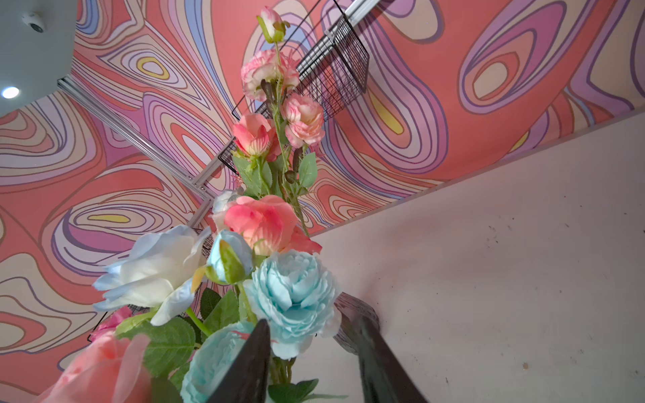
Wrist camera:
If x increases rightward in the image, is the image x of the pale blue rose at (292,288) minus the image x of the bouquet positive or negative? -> positive
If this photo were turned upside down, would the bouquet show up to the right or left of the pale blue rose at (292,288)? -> right
